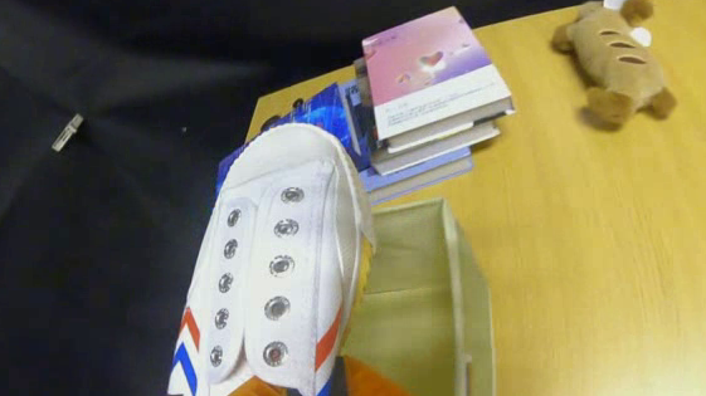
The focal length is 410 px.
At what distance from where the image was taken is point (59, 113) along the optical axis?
2.487 feet

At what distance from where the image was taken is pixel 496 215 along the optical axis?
45.6 centimetres

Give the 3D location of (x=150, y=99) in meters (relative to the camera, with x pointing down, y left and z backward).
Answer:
(-0.263, 0.467, -0.852)

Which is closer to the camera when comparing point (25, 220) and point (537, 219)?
point (537, 219)

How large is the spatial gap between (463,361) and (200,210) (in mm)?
988

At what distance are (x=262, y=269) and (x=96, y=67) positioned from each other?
87.9cm

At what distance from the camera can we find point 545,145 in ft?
1.548

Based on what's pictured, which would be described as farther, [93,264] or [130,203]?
[130,203]

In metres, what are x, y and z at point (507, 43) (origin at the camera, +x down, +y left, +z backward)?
(-0.285, -0.256, -0.596)

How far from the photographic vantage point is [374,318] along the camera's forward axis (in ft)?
1.370

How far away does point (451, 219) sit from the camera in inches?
11.19

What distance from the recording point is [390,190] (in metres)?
0.517

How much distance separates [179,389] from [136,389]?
34.93 inches

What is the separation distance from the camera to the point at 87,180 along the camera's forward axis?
0.810 m

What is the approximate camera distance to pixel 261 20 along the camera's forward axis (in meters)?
0.696

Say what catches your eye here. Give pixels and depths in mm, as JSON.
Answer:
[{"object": "white shoe", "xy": [272, 279], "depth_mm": 144}, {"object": "bench", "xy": [637, 330], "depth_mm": 310}]

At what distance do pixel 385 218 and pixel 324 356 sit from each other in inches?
7.96

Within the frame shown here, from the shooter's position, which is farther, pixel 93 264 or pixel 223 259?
pixel 93 264
